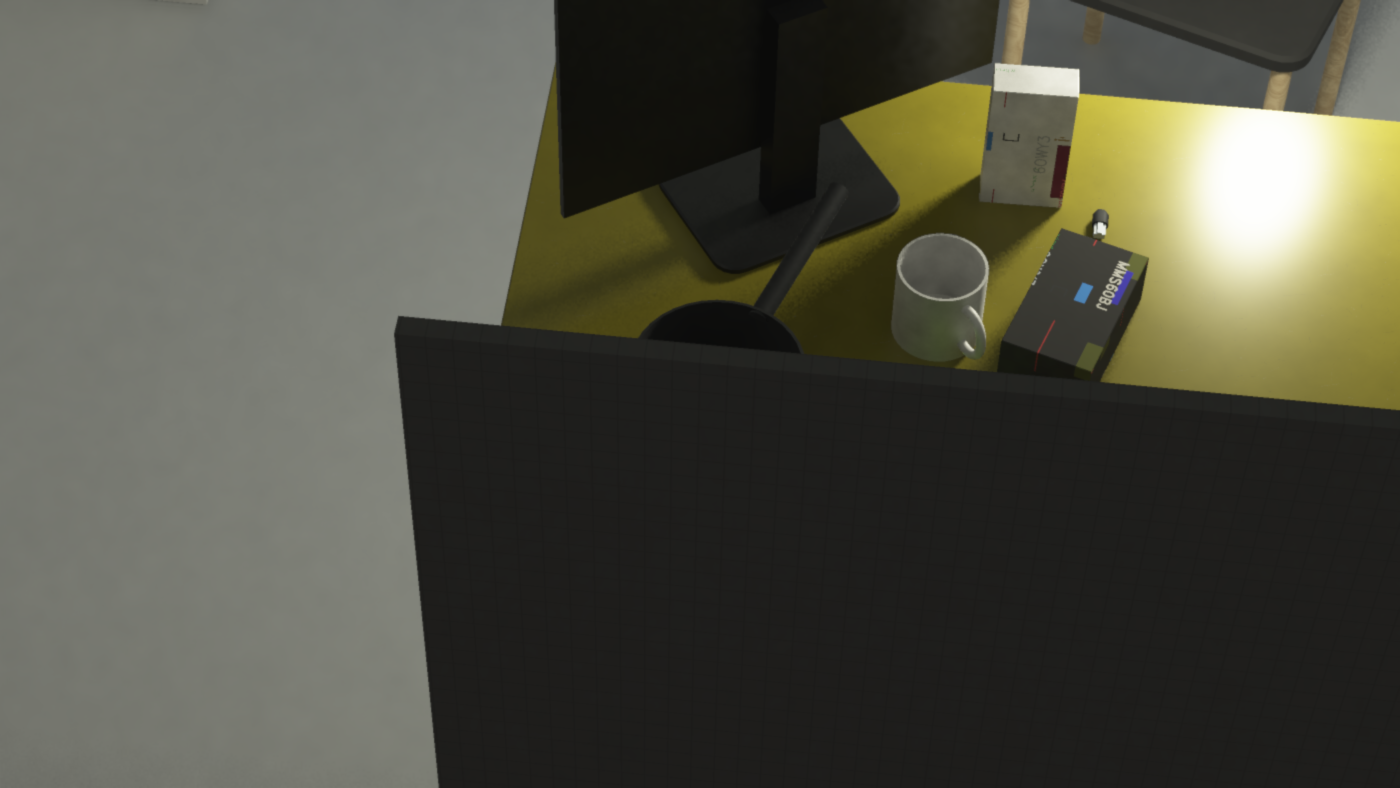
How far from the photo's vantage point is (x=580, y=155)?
9.595ft

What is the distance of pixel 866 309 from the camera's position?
3.024 meters

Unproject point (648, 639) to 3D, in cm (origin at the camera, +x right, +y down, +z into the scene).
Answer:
(-4.7, 22.5, 270.8)

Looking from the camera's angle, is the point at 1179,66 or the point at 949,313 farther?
the point at 1179,66

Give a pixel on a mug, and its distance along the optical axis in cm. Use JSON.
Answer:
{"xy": [940, 298], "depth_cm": 302.9}

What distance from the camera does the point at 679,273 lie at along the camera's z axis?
3.052m

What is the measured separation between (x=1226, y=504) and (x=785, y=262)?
24.41 inches

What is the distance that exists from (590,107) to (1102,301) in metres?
0.547

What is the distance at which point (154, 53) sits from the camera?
4568mm

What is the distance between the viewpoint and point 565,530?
2.595 meters

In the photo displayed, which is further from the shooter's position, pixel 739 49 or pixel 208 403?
pixel 208 403

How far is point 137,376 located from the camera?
414.7 cm

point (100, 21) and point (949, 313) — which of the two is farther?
point (100, 21)

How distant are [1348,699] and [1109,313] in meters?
0.486

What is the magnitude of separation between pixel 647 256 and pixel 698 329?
17.0 cm

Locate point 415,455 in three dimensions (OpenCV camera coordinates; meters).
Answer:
(-0.245, 0.053, 2.537)

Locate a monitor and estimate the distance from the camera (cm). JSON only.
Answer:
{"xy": [746, 106], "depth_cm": 299.4}

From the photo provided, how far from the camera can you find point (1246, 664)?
2634mm

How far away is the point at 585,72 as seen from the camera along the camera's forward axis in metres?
2.842
